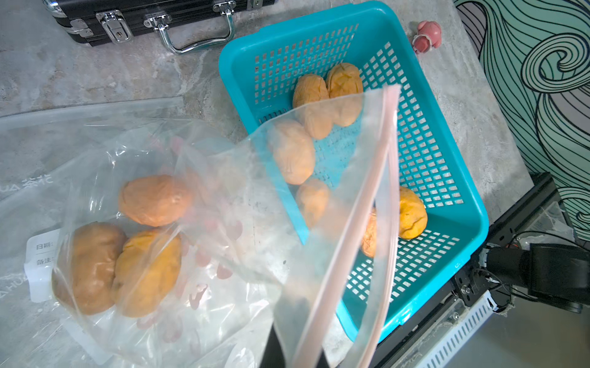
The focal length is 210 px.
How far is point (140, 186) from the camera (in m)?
0.248
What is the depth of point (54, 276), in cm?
22.4
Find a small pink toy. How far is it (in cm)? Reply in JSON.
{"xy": [429, 37], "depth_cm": 41.8}
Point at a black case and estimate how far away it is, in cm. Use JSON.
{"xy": [185, 12], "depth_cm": 28.9}
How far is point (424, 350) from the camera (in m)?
0.365
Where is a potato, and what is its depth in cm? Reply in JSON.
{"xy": [99, 239], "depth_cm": 23.2}
